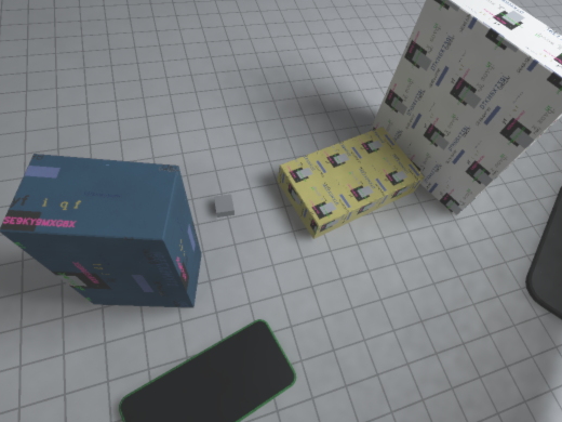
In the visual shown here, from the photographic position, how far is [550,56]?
0.989ft

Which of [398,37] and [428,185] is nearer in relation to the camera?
[428,185]

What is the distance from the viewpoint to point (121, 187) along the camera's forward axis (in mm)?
251

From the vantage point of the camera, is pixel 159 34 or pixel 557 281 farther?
pixel 159 34

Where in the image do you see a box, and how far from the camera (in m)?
[347, 181], 0.428 m

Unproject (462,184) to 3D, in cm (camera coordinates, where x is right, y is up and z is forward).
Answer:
(21.8, 3.2, 42.4)

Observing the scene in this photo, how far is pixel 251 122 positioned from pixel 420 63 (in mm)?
229

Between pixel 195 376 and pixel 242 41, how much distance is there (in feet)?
1.61

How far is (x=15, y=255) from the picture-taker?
38.7 cm

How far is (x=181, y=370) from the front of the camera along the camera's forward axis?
13.24 inches

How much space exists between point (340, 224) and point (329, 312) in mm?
105

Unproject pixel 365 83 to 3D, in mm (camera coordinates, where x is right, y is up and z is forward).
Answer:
(134, 199, 569)

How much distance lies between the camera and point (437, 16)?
347 mm

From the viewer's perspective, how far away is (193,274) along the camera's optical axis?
360 mm

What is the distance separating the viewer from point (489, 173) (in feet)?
1.27

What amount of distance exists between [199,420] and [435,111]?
0.39 metres

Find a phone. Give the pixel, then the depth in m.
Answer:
[204,397], 0.327 m

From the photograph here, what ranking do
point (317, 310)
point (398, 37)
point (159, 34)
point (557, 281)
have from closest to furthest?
point (317, 310) → point (557, 281) → point (159, 34) → point (398, 37)

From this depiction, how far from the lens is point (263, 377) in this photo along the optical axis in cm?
33.8
